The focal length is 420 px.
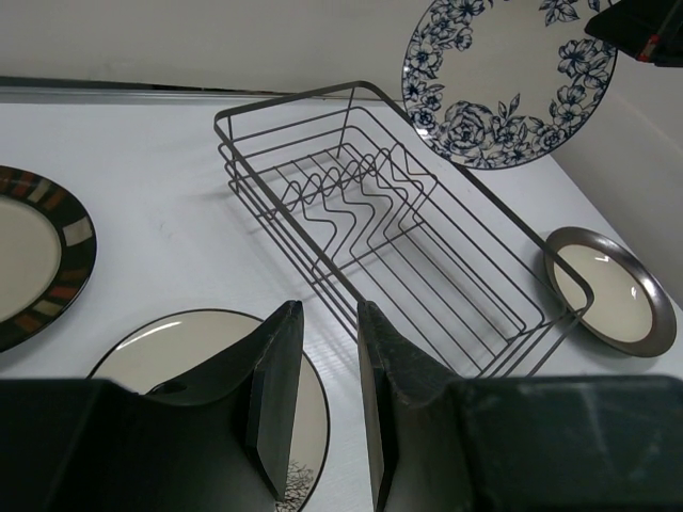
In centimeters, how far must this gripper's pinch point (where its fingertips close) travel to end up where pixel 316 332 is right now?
30.7

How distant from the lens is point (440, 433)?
39mm

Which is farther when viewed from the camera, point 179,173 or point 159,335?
point 179,173

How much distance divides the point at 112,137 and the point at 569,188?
30.41 inches

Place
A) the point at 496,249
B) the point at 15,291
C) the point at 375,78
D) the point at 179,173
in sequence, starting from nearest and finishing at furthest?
the point at 15,291
the point at 179,173
the point at 496,249
the point at 375,78

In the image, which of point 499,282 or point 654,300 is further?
point 654,300

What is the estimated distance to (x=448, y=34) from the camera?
18.16 inches

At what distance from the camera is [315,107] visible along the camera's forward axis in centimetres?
69.2

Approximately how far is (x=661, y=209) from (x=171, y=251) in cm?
79.9

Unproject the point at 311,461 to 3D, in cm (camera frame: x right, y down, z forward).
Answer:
(-2.9, 17.4, 36.2)

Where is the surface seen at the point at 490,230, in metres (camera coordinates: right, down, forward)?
(0.224, -0.048, 0.642)

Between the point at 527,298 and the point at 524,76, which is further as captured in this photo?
the point at 527,298

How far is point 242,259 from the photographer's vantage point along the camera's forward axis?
47.5cm

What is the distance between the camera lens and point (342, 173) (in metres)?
0.617

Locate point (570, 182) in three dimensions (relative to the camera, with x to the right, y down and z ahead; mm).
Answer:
(440, -154, 808)

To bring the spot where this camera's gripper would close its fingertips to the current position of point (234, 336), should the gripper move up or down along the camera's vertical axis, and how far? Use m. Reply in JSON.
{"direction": "down", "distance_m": 0.057}

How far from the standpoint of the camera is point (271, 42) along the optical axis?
2.033 ft

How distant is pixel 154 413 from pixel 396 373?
4.8 centimetres

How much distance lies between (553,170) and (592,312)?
34.2 cm

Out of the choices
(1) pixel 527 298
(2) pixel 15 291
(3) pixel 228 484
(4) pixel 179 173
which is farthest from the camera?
(1) pixel 527 298

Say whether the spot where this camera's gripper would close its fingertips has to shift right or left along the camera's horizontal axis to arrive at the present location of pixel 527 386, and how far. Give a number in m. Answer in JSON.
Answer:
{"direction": "right", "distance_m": 0.020}

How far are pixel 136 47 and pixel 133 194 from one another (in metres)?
0.224

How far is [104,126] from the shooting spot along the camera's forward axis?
0.526m

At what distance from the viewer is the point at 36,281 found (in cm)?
38.1

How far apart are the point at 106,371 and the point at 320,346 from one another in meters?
0.199

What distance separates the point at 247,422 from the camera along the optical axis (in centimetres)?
7.1

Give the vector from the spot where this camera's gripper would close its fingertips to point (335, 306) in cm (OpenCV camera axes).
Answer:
(-0.4, 3.5, 32.7)
